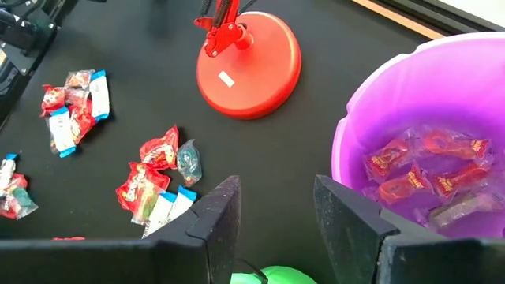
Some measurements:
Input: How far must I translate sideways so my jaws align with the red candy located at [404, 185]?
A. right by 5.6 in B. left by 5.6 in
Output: A
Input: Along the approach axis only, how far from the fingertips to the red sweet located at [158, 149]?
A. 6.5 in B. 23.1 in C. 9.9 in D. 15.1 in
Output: C
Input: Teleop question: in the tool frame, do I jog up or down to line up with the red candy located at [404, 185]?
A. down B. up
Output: A
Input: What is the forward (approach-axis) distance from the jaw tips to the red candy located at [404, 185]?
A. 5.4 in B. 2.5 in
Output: A
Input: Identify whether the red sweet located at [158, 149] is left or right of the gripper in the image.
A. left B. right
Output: A
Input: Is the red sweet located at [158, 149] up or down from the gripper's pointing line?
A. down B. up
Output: A
